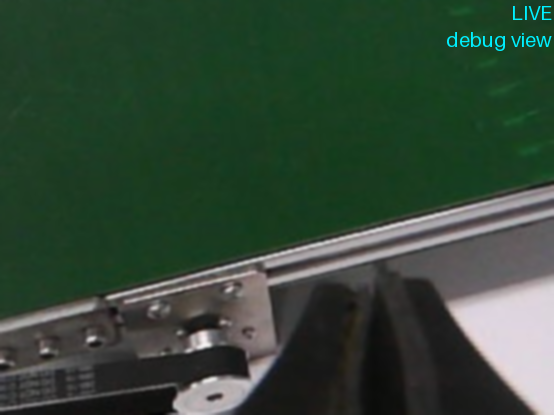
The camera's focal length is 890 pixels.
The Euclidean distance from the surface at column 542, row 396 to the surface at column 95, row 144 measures 19cm.
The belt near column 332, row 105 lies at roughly 34cm from the camera.
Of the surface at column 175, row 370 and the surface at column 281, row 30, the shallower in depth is the surface at column 175, row 370.
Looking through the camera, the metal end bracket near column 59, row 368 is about 32cm away.
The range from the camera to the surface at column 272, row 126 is 33cm.
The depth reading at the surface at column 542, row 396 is 34cm.
